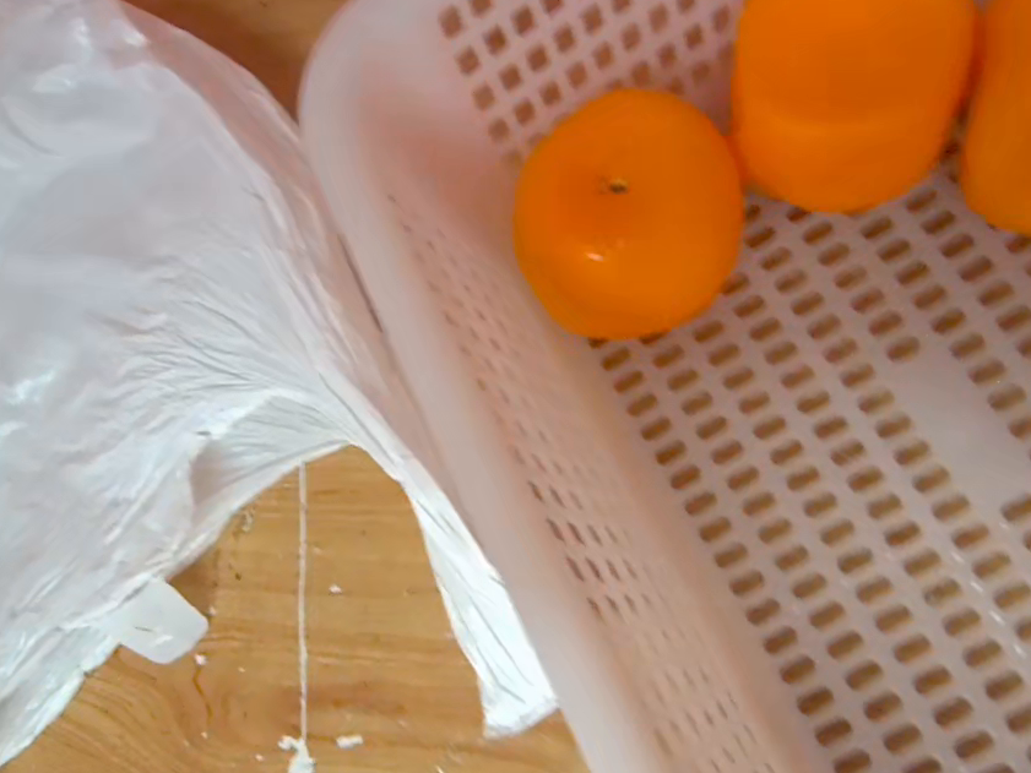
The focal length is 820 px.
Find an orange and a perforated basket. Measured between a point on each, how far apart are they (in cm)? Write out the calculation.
Orange: pixel (627, 185), depth ≈ 25.8 cm
Perforated basket: pixel (905, 532), depth ≈ 26.3 cm
Difference in the image plane ≈ 13.6 cm
Depth difference = 26.3 - 25.8 = 0.5 cm
Distance = √(difference in the image plane² + depth difference²) = √(13.6² + 0.5²) = 13.6 cm
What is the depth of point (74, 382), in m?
0.376
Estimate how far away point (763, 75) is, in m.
0.255
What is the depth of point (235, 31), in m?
0.412
